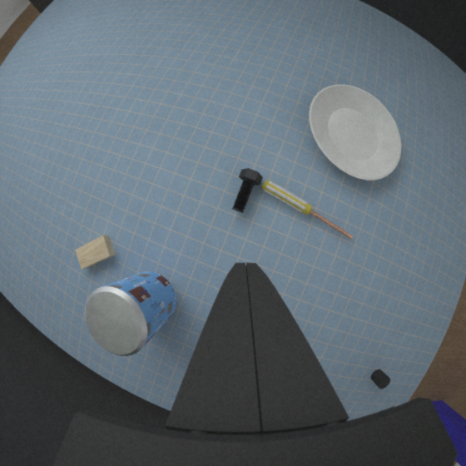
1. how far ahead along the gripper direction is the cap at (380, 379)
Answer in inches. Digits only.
0.5
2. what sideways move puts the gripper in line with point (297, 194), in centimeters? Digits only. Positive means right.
7.5
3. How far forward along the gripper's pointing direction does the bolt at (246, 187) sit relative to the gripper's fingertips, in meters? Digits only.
0.133
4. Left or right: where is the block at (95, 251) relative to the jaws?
left
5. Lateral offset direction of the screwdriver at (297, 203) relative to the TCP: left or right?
right
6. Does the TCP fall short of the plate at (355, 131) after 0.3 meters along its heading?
Nope.
